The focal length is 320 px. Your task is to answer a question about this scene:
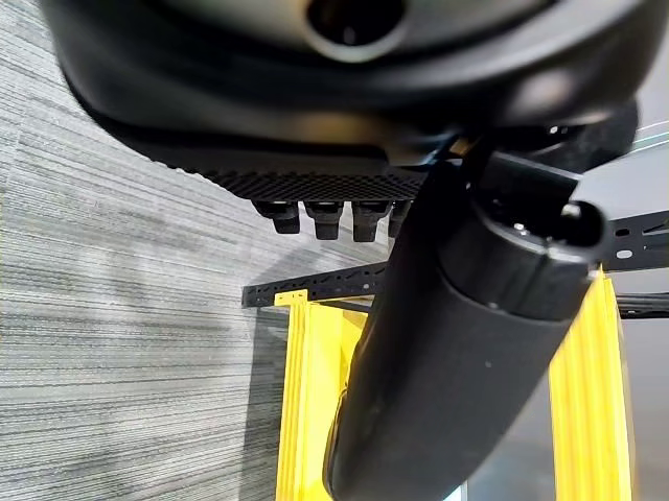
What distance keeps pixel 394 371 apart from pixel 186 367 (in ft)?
2.000

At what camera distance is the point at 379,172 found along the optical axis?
71 millimetres

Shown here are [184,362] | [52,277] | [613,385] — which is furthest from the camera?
[184,362]

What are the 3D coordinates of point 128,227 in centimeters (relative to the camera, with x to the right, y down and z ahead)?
(-37.2, -5.6, 52.6)

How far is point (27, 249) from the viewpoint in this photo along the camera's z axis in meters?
0.435

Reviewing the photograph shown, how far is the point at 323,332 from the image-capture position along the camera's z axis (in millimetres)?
557

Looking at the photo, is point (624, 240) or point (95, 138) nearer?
point (624, 240)

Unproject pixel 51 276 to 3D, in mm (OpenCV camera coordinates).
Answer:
(-432, 22, 452)

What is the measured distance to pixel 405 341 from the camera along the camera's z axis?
0.227ft

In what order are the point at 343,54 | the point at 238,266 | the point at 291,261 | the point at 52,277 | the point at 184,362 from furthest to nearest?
the point at 291,261
the point at 238,266
the point at 184,362
the point at 52,277
the point at 343,54

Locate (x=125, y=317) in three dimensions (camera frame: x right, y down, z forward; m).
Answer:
(-0.366, 0.092, 0.512)

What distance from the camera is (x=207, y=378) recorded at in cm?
59.6

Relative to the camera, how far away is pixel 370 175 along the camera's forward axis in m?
0.074

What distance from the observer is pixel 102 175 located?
0.507 metres

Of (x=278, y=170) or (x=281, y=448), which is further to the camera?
(x=281, y=448)

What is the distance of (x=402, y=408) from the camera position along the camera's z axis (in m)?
0.073

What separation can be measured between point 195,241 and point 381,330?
24.14 inches

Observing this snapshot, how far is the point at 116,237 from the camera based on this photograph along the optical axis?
513 millimetres

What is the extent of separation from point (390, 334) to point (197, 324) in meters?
0.607

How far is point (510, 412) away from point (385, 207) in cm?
9.6

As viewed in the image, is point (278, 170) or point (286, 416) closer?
point (278, 170)
